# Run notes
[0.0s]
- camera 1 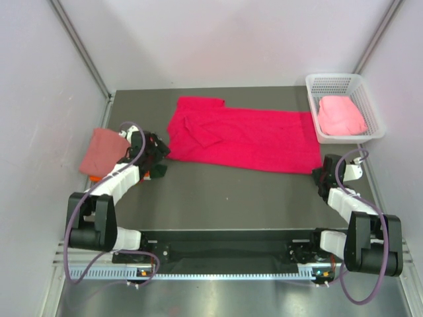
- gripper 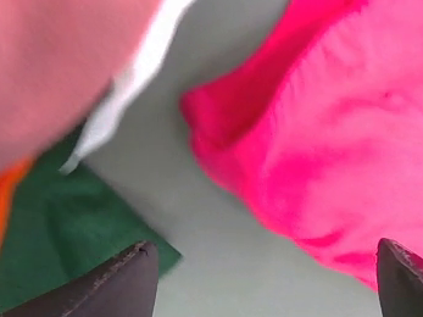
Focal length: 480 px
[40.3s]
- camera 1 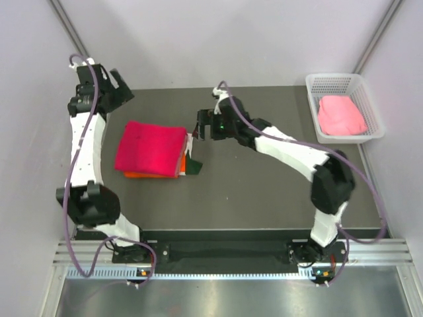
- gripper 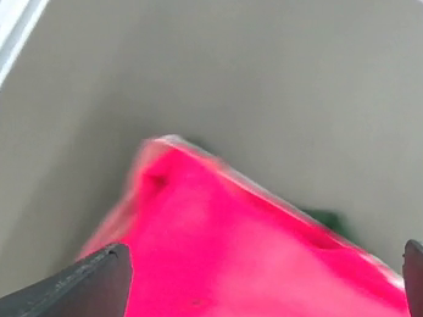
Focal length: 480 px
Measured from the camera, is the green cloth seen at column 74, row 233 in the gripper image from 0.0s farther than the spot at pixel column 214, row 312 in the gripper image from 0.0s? nope
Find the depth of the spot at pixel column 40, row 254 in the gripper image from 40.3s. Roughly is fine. The depth is 40 cm.
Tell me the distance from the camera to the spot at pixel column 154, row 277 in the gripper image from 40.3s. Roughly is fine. About 31 cm.
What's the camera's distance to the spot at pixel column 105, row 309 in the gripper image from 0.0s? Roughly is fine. Looks like 10 cm.
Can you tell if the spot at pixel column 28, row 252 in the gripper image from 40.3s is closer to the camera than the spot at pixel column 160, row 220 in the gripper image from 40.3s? nope
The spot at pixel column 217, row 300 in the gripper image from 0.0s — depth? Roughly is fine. The camera is 22 cm from the spot at pixel column 217, row 300 in the gripper image from 0.0s.
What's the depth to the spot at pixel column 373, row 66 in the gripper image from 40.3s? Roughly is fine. 48 cm from the camera.
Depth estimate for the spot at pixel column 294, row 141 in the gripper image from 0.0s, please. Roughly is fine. 22 cm, roughly.
